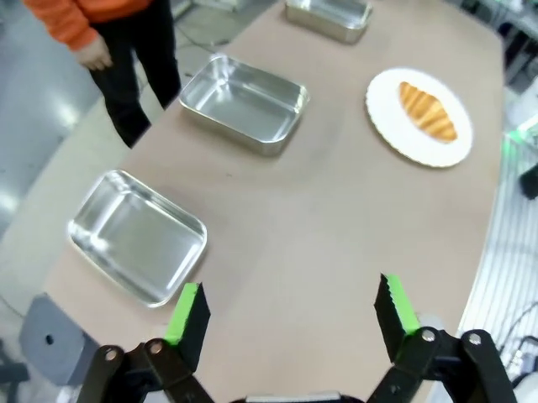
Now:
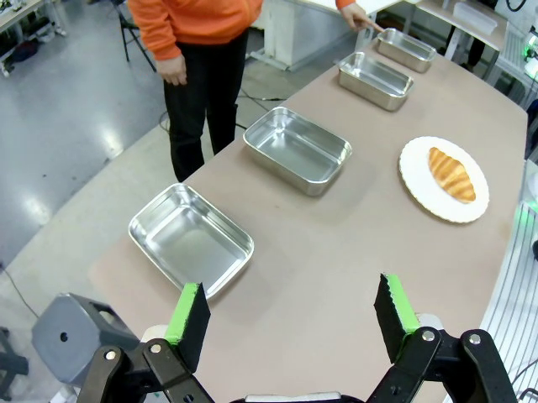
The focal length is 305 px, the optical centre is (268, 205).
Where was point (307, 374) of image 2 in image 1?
[290, 363]
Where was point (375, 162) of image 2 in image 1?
[338, 105]
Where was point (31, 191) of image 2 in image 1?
out of view
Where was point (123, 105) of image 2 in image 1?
[69, 78]
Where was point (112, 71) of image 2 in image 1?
[53, 46]
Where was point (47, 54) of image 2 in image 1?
out of view
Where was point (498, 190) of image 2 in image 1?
[480, 124]
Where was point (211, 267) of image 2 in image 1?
[166, 258]
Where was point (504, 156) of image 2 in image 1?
[483, 86]
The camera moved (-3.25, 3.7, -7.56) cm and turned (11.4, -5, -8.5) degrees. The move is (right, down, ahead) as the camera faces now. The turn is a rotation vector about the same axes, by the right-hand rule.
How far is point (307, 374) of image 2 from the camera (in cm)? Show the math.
Match in image 1: (290, 363)
Lens distortion: too large to triangulate
Depth by eye ≈ 39.1 cm
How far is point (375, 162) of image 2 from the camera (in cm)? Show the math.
Match in image 1: (338, 105)
Lens distortion: too large to triangulate
Depth by eye ≈ 59.8 cm
